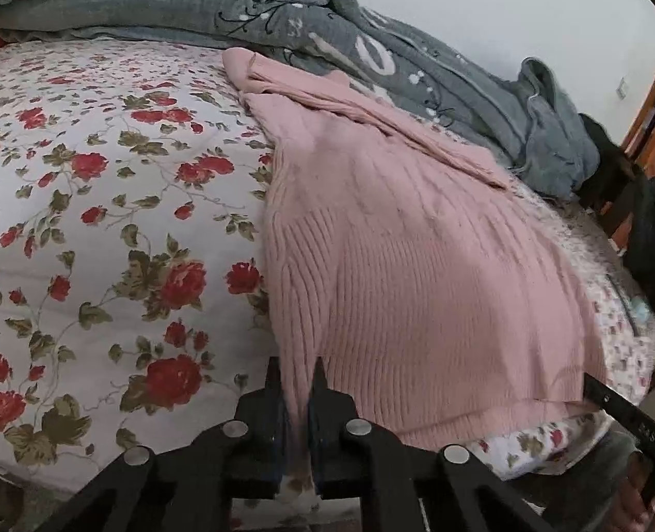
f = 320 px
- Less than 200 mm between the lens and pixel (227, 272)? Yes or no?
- Yes.
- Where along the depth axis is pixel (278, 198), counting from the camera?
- 148 mm.
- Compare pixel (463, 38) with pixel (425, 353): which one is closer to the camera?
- Pixel (425, 353).
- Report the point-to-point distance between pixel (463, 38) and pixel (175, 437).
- 1133 mm.
